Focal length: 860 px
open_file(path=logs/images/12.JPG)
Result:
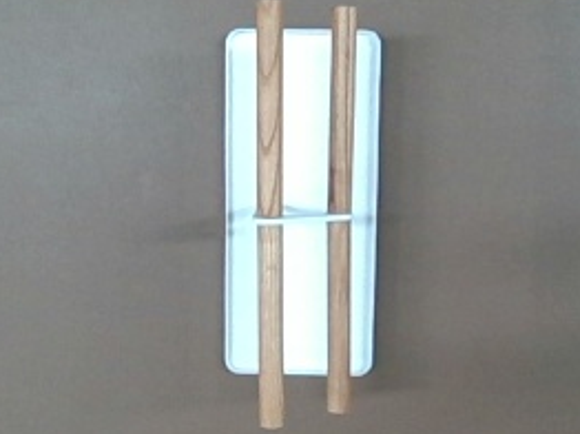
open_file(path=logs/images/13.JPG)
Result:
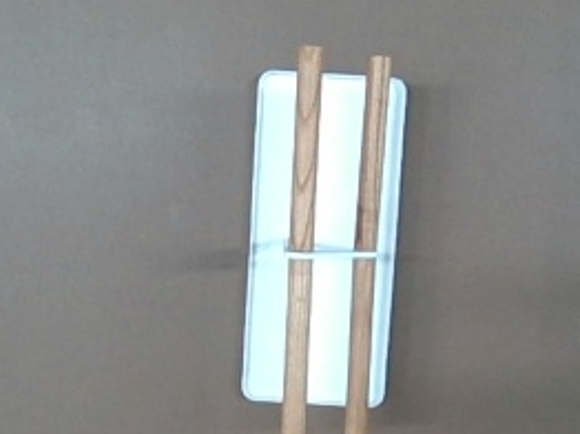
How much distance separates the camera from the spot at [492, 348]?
63.5 cm
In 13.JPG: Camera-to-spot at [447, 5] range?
62.9 cm
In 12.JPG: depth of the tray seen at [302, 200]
56.0 cm
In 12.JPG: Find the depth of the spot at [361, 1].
60.0 cm
